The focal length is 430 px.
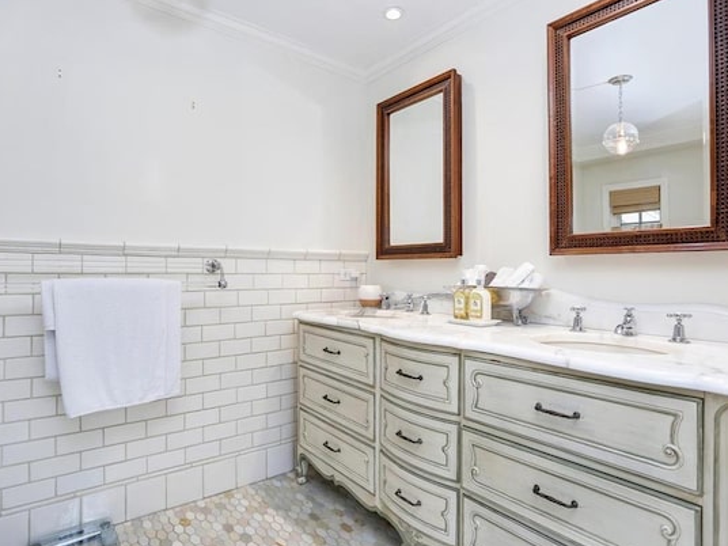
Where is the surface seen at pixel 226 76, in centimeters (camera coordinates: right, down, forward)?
(-71, -101, 222)

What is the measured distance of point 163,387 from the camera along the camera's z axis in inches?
74.3

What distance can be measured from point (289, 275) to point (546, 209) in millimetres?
1375

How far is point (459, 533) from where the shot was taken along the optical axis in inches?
54.4

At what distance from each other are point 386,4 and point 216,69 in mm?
904

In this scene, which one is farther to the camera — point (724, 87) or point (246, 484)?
point (246, 484)

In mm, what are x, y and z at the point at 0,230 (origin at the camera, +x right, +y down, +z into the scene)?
(-1404, -165, 1697)

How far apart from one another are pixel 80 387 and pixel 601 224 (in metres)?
2.10

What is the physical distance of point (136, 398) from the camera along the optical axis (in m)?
1.82

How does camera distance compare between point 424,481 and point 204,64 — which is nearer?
point 424,481

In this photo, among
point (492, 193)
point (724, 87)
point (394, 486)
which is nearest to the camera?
point (724, 87)

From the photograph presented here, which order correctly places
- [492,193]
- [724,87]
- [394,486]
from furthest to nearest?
[492,193] → [394,486] → [724,87]

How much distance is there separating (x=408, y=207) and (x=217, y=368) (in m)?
1.34

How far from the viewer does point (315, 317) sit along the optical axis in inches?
80.5

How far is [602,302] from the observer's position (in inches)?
62.6

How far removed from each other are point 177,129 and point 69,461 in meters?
1.54

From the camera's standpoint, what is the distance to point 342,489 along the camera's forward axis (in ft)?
7.07

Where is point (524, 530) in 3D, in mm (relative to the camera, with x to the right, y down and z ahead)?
(463, 739, 1200)

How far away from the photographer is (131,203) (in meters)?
1.96

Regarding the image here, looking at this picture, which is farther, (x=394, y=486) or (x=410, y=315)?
(x=410, y=315)

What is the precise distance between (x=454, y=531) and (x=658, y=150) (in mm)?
1470

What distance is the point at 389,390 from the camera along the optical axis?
164 centimetres

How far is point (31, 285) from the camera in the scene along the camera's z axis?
1.75 metres
